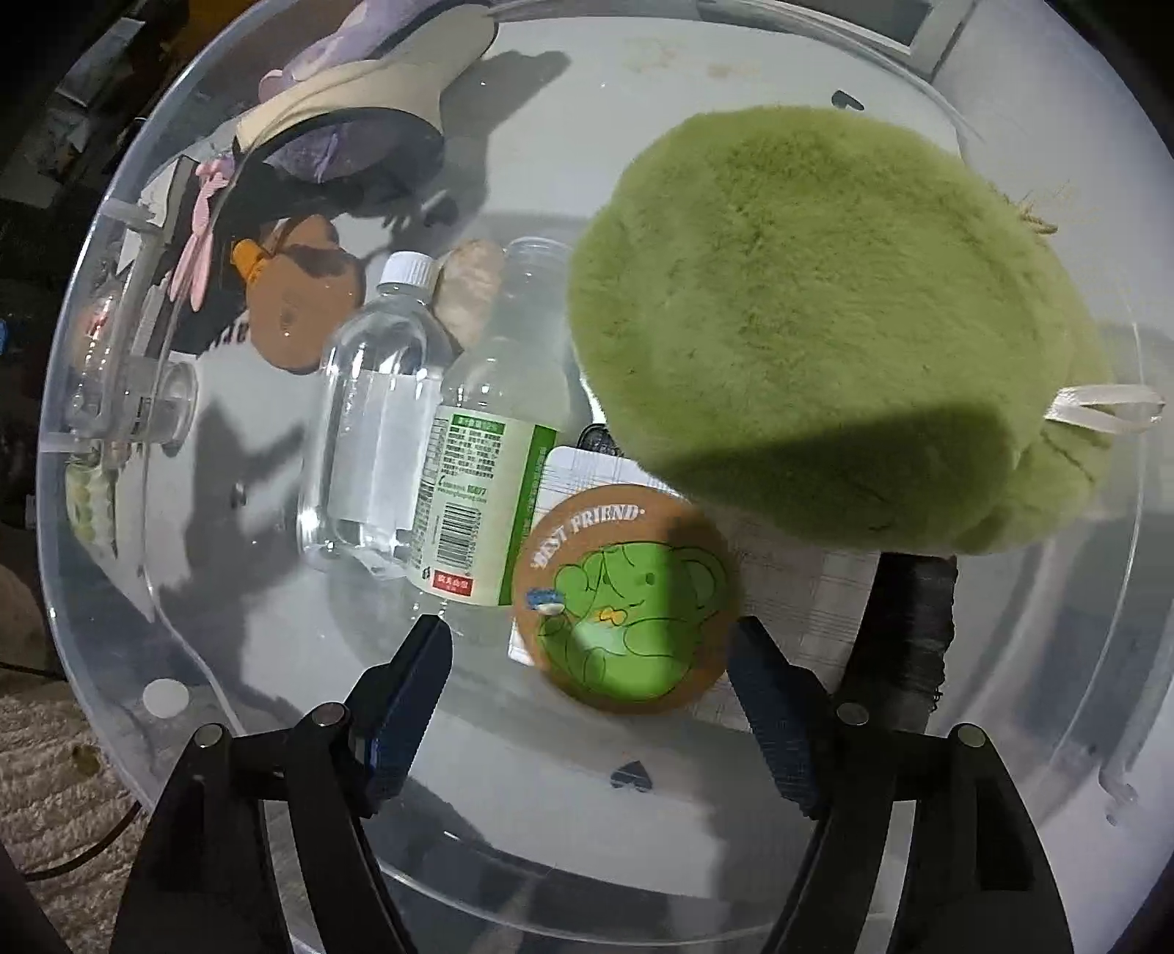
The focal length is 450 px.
The real-world width of the round coaster is close to 4.0 inches.
By my estimate, the white packet is 7.9 inches from the camera.
